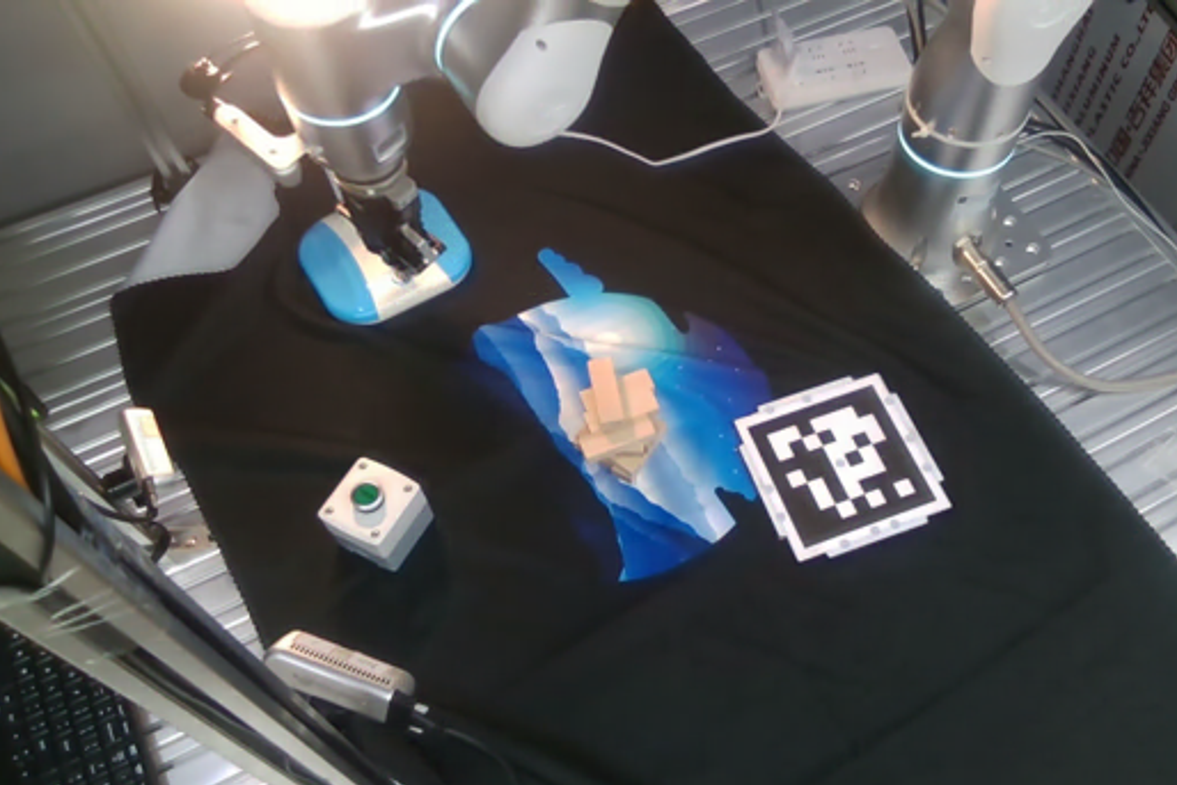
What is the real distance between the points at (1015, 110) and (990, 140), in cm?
3.8
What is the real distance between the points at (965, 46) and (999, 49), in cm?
3.5
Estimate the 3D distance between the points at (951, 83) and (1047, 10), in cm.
11.6
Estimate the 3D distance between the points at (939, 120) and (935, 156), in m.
0.048
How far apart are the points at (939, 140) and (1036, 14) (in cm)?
17.6
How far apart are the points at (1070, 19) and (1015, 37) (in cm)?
5.4
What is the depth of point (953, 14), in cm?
95.3
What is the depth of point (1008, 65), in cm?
95.6
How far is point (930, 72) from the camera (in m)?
1.014
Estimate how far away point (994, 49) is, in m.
0.935
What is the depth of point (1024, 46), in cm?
93.6
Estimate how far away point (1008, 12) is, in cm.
89.1
